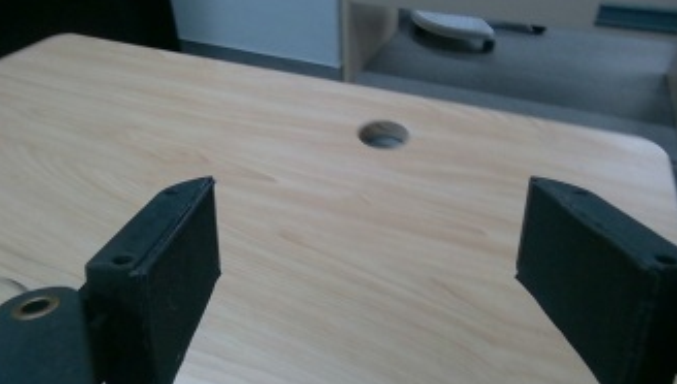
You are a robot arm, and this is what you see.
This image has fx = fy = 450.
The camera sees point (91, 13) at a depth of 163 centimetres.
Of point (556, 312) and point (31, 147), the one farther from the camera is point (31, 147).
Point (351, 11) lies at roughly 159 centimetres from the camera.
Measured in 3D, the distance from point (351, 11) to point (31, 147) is 136 centimetres.
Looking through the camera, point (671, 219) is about 35 centimetres away.
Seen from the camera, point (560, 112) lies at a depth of 156 centimetres.
